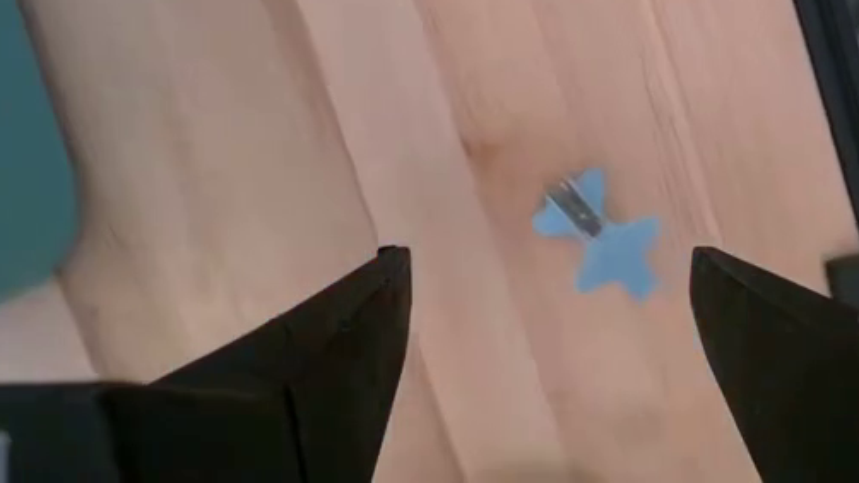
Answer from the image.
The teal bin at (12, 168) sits 25 cm from the gripper's fingertips.
